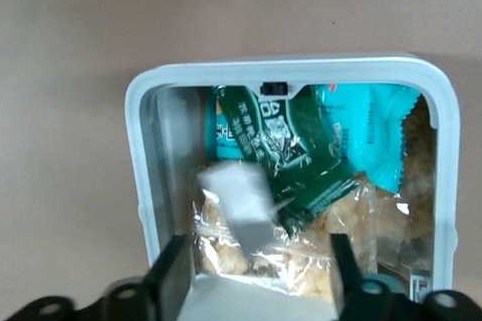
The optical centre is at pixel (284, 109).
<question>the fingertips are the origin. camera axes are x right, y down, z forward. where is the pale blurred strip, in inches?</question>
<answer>(-0.5, -0.5, 1.4)</answer>
